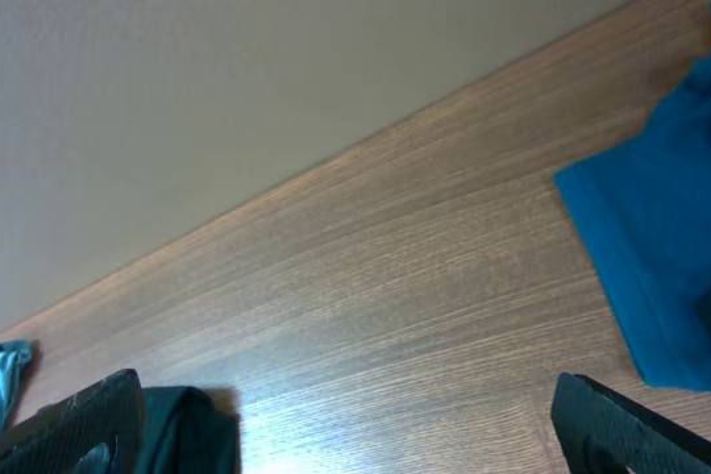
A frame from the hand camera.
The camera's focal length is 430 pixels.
1. Would you say the blue cloth @ [673, 199] is left or right of the gripper?
Right
2. Along the direction of approach, how far does the blue cloth @ [673, 199] lie ahead of the tips in mm?
Approx. 199 mm
